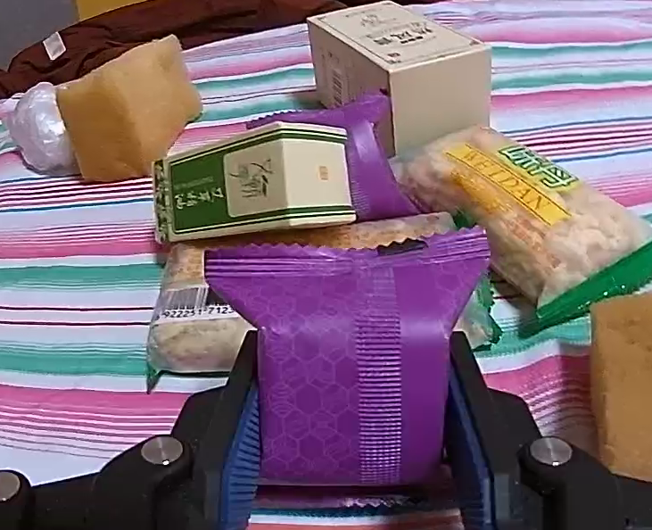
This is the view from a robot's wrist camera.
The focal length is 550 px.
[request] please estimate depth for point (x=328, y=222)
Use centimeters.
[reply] 16.2 cm
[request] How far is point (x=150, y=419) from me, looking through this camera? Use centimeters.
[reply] 15.0 cm
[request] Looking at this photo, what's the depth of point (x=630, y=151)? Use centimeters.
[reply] 21.7 cm
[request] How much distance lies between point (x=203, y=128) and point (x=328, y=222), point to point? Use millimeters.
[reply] 159 mm
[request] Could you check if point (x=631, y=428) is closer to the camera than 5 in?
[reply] yes
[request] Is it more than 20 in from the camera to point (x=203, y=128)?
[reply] no
